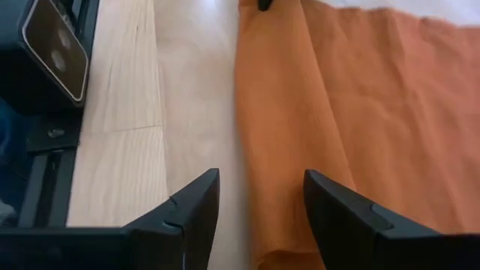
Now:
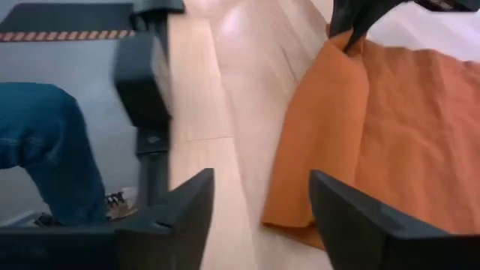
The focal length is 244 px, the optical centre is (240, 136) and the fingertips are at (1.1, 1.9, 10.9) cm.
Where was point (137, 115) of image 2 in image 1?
[23, 103]
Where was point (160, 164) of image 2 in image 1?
[62, 165]
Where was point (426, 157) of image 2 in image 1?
[390, 132]
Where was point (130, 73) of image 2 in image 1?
out of view
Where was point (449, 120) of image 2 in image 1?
[412, 86]
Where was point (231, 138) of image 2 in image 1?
[159, 127]
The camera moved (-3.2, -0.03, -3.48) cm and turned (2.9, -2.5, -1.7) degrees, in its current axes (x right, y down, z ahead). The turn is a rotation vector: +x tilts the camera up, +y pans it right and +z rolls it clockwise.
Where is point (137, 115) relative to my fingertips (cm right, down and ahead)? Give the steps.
Match in image 1: (23, 103)
Lens distortion: small
Corrected for the turn = (23, 103) rotated by (-2.9, 2.5, 1.7) degrees = (43, 110)
Disparity in x = 43 - 137 = -94 px
Pixels from centre = 43 - 240 = -197 px
Depth = (focal length * move right - pixels from centre * move ahead) / disparity = (244 * (-3.2) - (-197) * (-3.48)) / (-94) = (-780.8 - 685.56) / (-94) = -1466.36 / (-94) = 15.6 cm
Right of the camera = (x - centre x) * depth / focal length = (137 - 240) * 15.6 / 244 = -6.6 cm
Down from the camera = (y - centre y) * depth / focal length = (115 - 136) * 15.6 / 244 = -1.3 cm
Offset = (right, down, depth) - fingertips = (-6.6, -1.3, 15.6) - (1.1, 1.9, 10.9) = (-7.7, -3.2, 4.7) cm
Between the fingers? no
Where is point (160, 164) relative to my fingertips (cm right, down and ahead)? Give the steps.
Match in image 1: (62, 165)
Lens distortion: small
Corrected for the turn = (62, 165) rotated by (-2.9, 2.5, 1.7) degrees = (76, 172)
Disparity in x = 76 - 160 = -84 px
Pixels from centre = 76 - 240 = -164 px
Depth = (focal length * move right - pixels from centre * move ahead) / disparity = (244 * (-3.2) - (-164) * (-3.48)) / (-84) = (-780.8 - 570.72) / (-84) = -1351.52 / (-84) = 16.1 cm
Right of the camera = (x - centre x) * depth / focal length = (160 - 240) * 16.1 / 244 = -5.3 cm
Down from the camera = (y - centre y) * depth / focal length = (164 - 136) * 16.1 / 244 = 1.8 cm
Offset = (right, down, depth) - fingertips = (-5.3, 1.8, 16.1) - (1.1, 1.9, 10.9) = (-6.4, -0.1, 5.2) cm
Between the fingers? no
